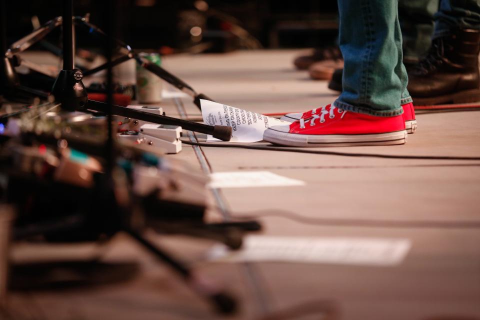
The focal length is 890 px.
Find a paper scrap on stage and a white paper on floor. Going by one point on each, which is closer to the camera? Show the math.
Paper scrap on stage: pixel (237, 121), depth ≈ 183.5 cm
White paper on floor: pixel (315, 250), depth ≈ 123.3 cm
Compare the depths: 123.3 < 183.5
Closer to the camera: white paper on floor
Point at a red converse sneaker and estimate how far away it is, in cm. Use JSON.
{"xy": [339, 129], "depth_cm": 175.1}
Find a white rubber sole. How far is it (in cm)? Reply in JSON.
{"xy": [334, 139], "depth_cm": 175.2}
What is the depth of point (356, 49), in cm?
170.1
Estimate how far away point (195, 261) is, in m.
1.20
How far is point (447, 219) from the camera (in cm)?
133.1
